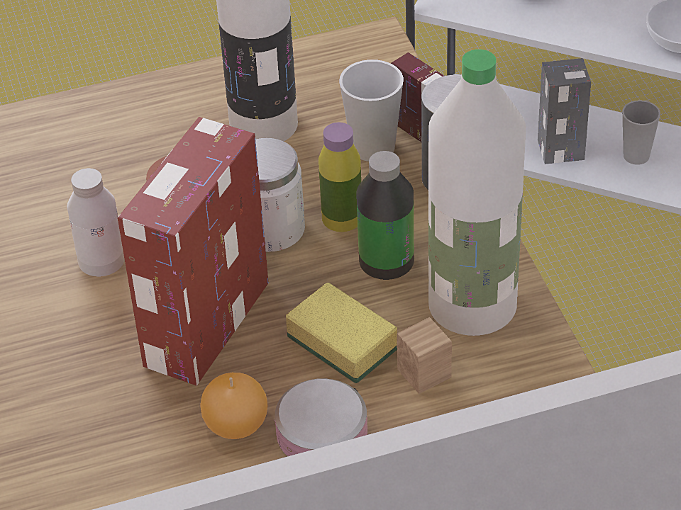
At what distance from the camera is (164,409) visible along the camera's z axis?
1.704 m

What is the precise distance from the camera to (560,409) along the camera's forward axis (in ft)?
4.063

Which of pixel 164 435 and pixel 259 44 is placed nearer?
pixel 164 435

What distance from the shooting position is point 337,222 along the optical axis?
6.090 feet

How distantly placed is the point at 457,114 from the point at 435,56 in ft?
6.344

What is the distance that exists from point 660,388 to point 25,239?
83.5 cm

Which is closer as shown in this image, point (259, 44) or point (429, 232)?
point (429, 232)

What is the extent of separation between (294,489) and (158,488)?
1.494ft

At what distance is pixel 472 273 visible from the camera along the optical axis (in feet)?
5.559

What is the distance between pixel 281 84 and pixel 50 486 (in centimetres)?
51.8

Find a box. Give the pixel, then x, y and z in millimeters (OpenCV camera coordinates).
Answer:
(195,249), at (-132, -5, 1626)

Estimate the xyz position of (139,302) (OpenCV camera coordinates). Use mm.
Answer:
(-188, 45, 1672)

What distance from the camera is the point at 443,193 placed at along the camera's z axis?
163.8cm

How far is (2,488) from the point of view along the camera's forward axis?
1.645 metres

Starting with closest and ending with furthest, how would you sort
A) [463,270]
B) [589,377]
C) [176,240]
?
1. [589,377]
2. [176,240]
3. [463,270]

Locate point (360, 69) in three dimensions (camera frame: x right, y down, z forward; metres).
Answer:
(0.021, -0.199, 1.913)

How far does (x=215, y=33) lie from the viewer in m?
3.575

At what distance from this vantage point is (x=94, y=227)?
1.782 m
